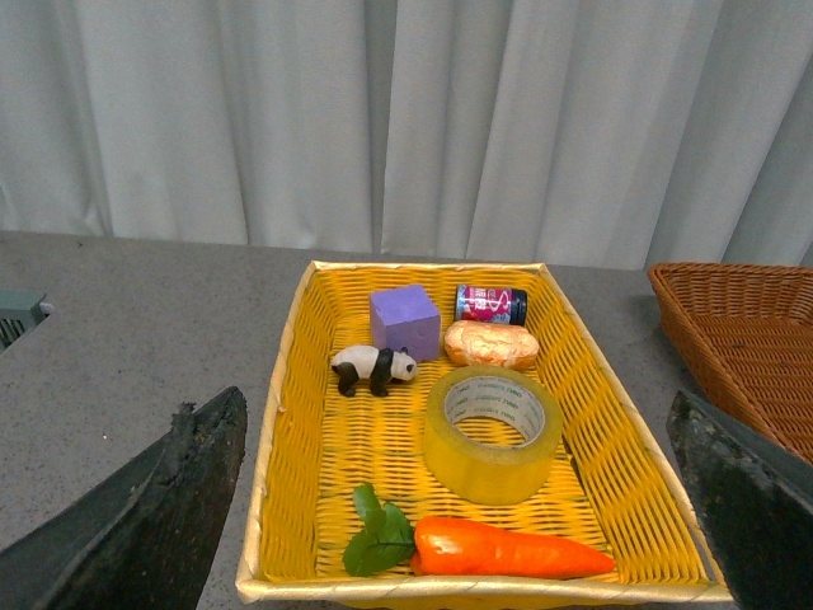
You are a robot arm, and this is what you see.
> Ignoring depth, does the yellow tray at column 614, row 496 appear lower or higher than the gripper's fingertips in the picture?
The yellow tray at column 614, row 496 is lower in the picture.
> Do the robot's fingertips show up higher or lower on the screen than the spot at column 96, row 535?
In the image, the robot's fingertips appear higher than the spot at column 96, row 535.
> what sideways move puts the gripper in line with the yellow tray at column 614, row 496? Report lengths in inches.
5.7 inches right to line up with the yellow tray at column 614, row 496.
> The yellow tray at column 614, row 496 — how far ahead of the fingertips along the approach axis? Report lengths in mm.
179 millimeters forward.
